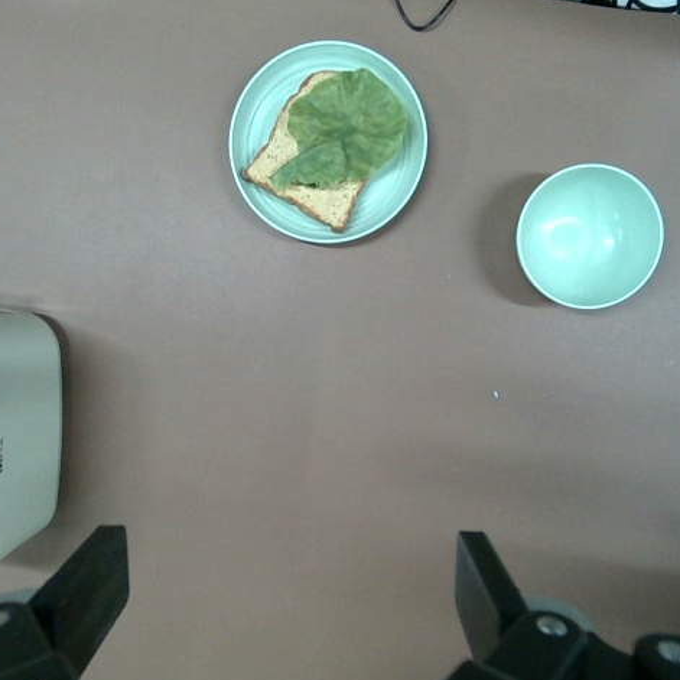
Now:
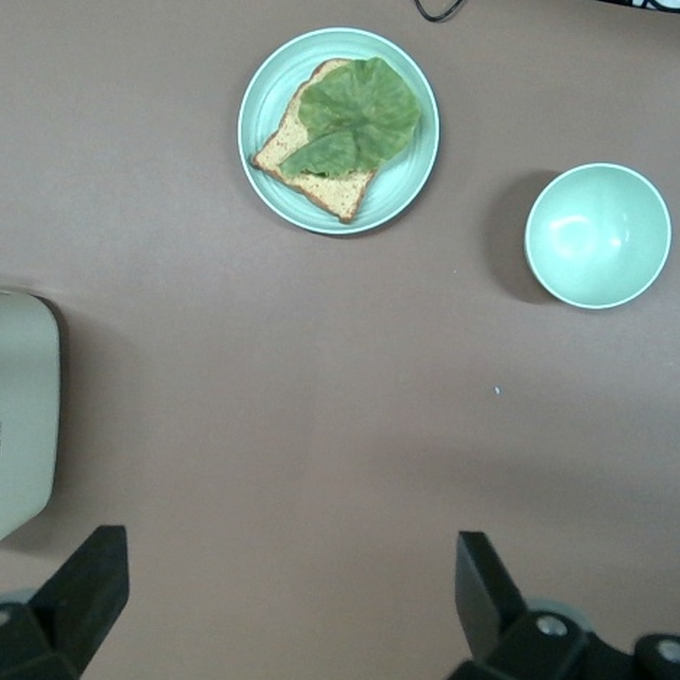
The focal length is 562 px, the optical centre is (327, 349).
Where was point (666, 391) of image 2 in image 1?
[667, 391]
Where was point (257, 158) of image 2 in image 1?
[249, 171]
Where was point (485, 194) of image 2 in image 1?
[477, 198]
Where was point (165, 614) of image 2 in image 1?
[171, 626]
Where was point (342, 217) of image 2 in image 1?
[334, 226]
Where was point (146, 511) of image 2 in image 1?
[150, 524]
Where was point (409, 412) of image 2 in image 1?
[407, 418]
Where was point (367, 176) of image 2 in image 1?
[358, 185]
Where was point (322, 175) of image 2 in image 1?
[313, 185]
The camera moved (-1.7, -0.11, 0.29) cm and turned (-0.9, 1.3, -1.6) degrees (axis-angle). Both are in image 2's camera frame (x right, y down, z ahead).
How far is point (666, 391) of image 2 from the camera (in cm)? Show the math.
Match in image 1: (667, 391)
Lens distortion: small
Corrected for the turn = (667, 391) rotated by (0.9, -1.3, 1.6) degrees = (648, 391)
Parallax in x = 648 - 666 = -18 px
Pixels from centre = 648 - 327 = 321 px
Depth = (focal length × move right - pixels from centre × move ahead) / parallax = (562 × (-1.7) - 321 × 0.29) / (-18) = (-955.4 - 93.09) / (-18) = -1048.49 / (-18) = 58.2 cm
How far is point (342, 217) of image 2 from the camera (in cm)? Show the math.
Match in image 1: (334, 226)
Lens distortion: small
Corrected for the turn = (334, 226) rotated by (0.9, -1.3, 1.6) degrees = (325, 217)
Parallax in x = 325 - 342 = -17 px
Pixels from centre = 325 - 327 = -2 px
Depth = (focal length × move right - pixels from centre × move ahead) / parallax = (562 × (-1.7) - (-2) × 0.29) / (-17) = (-955.4 - (-0.58)) / (-17) = -954.82 / (-17) = 56.2 cm
